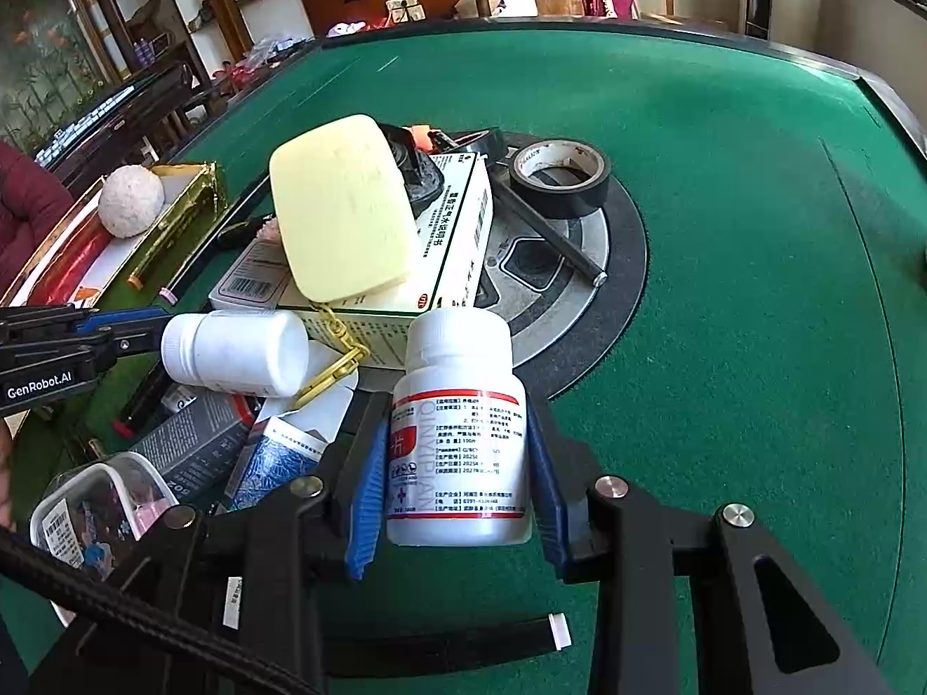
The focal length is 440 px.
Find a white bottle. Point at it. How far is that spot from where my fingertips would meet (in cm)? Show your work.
Where the fingertips would meet: pixel (458, 420), depth: about 12.9 cm
White bottle: pixel (459, 411), depth: about 9.5 cm
Ahead = object depth - fingertip depth = 9.5 - 12.9 = -3.4 cm
Right of the fingertips: about 0.0 cm
Down from the fingertips: about -1.2 cm
Total distance = sqrt(ahead^2 + right^2 + down^2) = sqrt((-3.4)^2 + 0.0^2 + (-1.2)^2) = 3.6 cm
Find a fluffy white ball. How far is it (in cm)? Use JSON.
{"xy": [132, 198], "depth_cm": 28.9}
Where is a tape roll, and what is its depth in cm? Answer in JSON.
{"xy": [561, 202], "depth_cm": 21.9}
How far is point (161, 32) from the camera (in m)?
2.11
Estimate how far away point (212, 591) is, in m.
0.06
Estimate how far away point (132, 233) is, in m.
0.31
